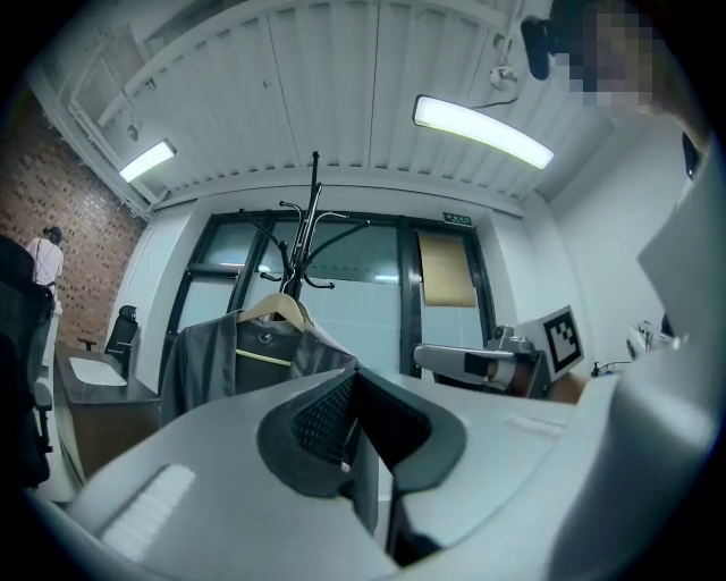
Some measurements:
farther target (the spot at pixel (345, 283), the spot at pixel (315, 182)): the spot at pixel (345, 283)
the spot at pixel (280, 141) camera range: 1.3m
camera depth of the spot at pixel (393, 317): 1.5m
estimated depth of the spot at pixel (214, 225): 1.9m
distance between the spot at pixel (315, 182) and the spot at pixel (280, 141): 1.5m
